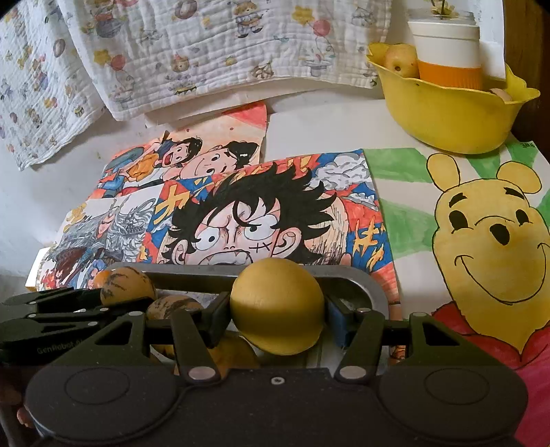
How should the round yellow fruit at <277, 305> be displaced, using the camera's left/right, up/down and forward/back directions, so that it sits where the white-and-orange cup at <447, 54> is?
A) right by 16.8 centimetres, down by 21.4 centimetres, forward by 4.4 centimetres
B) right by 16.8 centimetres, up by 21.4 centimetres, forward by 4.4 centimetres
C) left by 16.8 centimetres, up by 21.4 centimetres, forward by 4.4 centimetres
D) left by 16.8 centimetres, down by 21.4 centimetres, forward by 4.4 centimetres
B) right by 16.8 centimetres, up by 21.4 centimetres, forward by 4.4 centimetres
To put the round yellow fruit at <277, 305> where the yellow bowl at <447, 113> is, should it go right or left in the photo?
A) left
B) right
B) right
Is the round yellow fruit at <277, 305> narrow enough to fit between the fingers when they open to 8.5 centimetres?
A) Yes
B) No
A) Yes
In this image, would the round yellow fruit at <277, 305> be right or left of the small fruit at <400, 61>?
A) left
B) right
A) left
If the small fruit at <400, 61> is your reference, is the round yellow fruit at <277, 305> up or down in this image?
A) down
B) up
A) down
